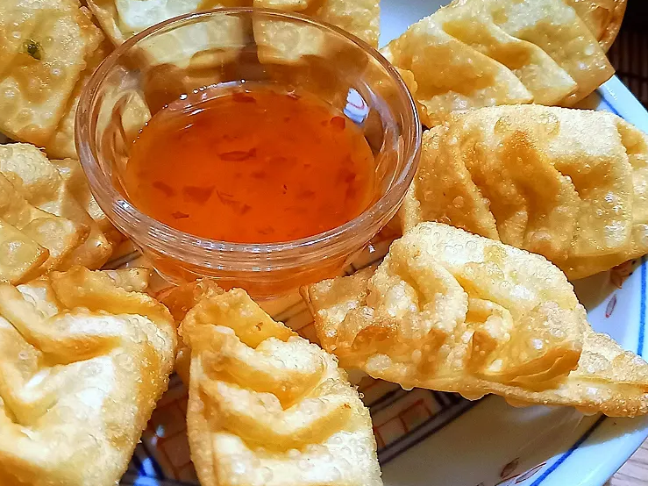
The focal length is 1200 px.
> From this vantage point, how far off is the glass bowl rim @ <239, 250>? A rough figure will do.
Approx. 28 centimetres.
> How wide do my fingers need to spread to hold the glass bowl rim @ <239, 250>? A rough figure will do.
Approx. 8 centimetres.
> Is the clear glass bowl's width under 4.1 centimetres? (Y/N)
N.
